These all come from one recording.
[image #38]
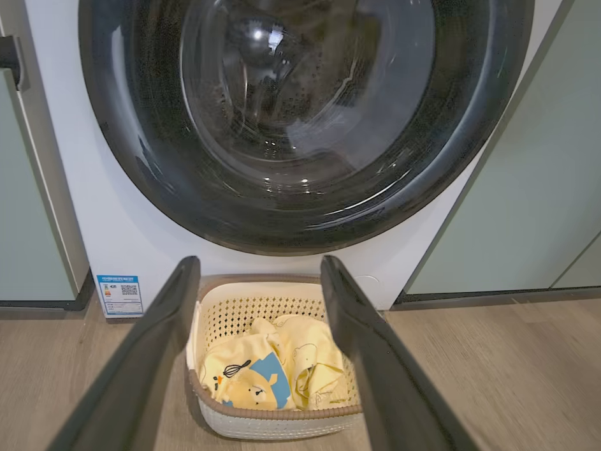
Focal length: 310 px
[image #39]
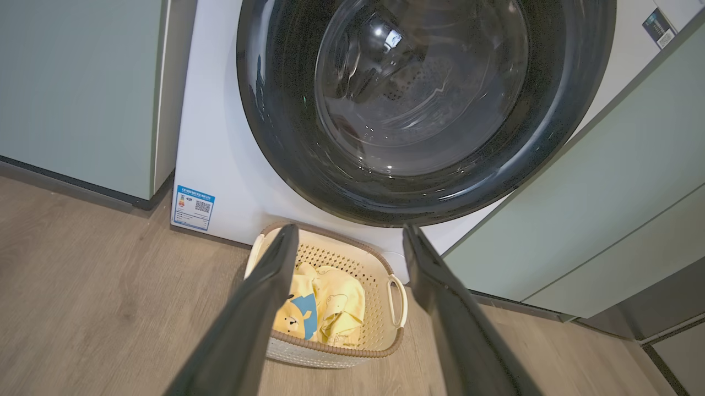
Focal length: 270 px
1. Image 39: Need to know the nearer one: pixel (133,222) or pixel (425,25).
Pixel (425,25)
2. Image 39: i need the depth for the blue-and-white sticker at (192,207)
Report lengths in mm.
537 millimetres
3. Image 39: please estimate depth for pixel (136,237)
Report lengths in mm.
554 millimetres
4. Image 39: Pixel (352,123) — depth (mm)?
438 millimetres
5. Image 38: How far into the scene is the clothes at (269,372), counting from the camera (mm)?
469 millimetres
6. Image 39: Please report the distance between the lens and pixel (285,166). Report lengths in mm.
431 millimetres
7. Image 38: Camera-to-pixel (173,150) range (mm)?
374 millimetres
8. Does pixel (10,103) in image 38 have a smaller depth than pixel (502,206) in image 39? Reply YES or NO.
YES
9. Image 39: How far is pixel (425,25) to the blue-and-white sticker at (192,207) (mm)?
519 millimetres
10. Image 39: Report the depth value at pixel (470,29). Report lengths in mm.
350 millimetres
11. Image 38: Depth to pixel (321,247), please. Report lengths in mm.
492 millimetres
